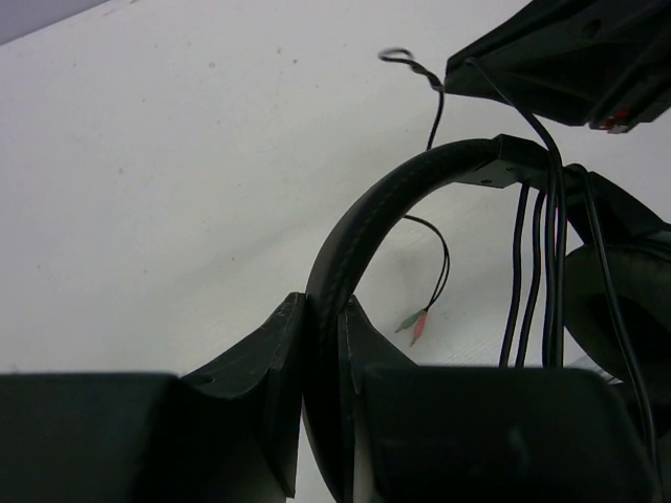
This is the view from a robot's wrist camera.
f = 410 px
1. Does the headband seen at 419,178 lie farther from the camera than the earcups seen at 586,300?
No.
